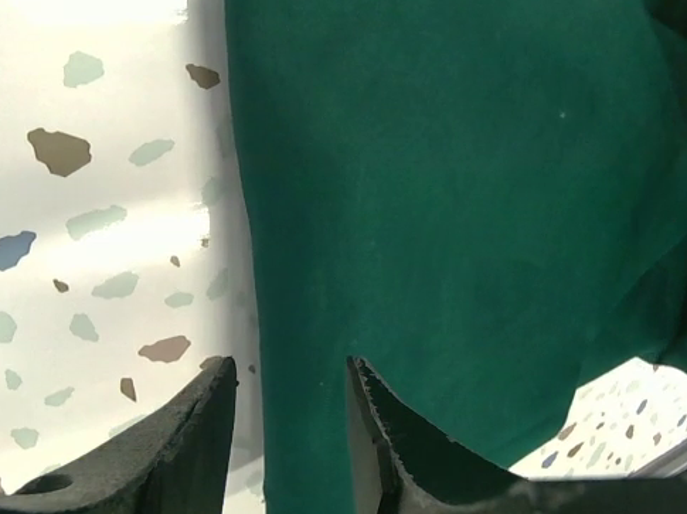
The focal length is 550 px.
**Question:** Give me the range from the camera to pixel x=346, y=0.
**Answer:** around 19.7 centimeters

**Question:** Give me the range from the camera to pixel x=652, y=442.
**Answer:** around 53.7 centimeters

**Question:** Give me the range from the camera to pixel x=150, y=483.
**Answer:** around 7.0 centimeters

